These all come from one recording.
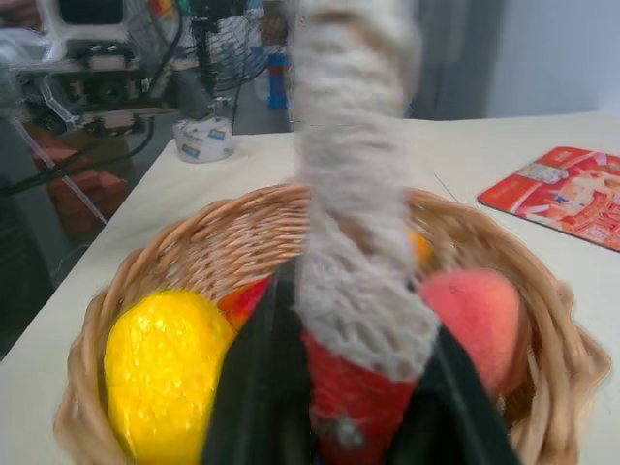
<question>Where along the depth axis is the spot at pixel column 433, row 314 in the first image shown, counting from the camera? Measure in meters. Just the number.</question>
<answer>0.066</answer>
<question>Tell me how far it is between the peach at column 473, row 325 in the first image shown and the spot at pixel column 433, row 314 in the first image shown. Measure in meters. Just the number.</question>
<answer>0.086</answer>
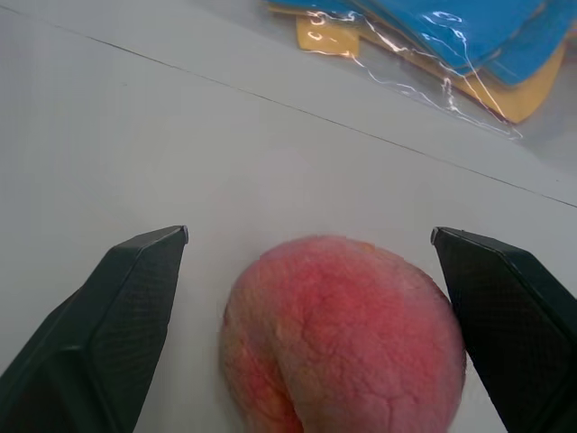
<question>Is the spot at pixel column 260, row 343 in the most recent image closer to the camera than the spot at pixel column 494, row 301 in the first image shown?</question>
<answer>yes</answer>
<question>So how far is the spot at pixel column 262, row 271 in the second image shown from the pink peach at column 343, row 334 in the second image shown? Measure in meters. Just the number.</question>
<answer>0.027</answer>
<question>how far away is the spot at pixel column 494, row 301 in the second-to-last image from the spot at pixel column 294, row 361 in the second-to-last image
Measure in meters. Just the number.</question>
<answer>0.115</answer>
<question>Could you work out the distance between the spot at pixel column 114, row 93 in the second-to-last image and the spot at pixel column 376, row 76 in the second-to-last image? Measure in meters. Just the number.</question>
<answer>0.216</answer>
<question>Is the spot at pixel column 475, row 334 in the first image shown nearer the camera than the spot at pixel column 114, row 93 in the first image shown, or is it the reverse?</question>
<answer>spot at pixel column 475, row 334 in the first image shown</answer>
